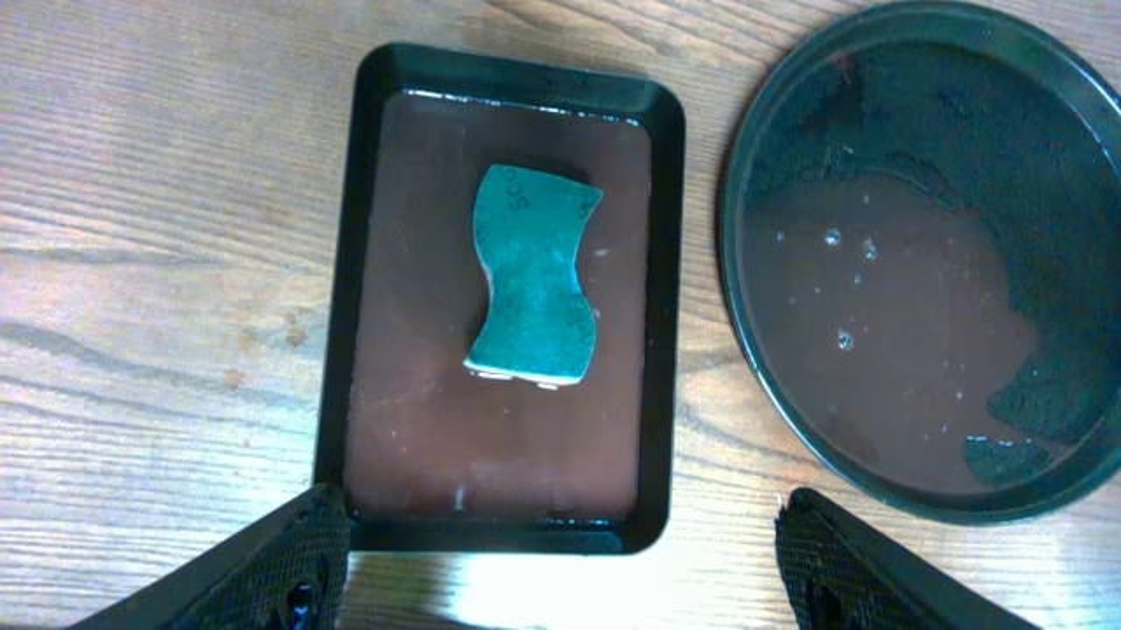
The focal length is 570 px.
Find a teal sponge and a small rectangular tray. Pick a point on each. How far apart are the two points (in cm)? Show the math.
Teal sponge: pixel (535, 270), depth ≈ 31.7 cm
Small rectangular tray: pixel (345, 263), depth ≈ 31.1 cm
Gap in the image plane ≈ 10.3 cm
Depth gap = 31.7 − 31.1 = 0.6 cm
Distance = √(gap in the image plane² + depth gap²) = √(10.3² + 0.6²) = 10.3 cm
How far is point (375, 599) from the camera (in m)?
0.316
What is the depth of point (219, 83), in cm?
32.6
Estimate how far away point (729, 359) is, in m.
0.369
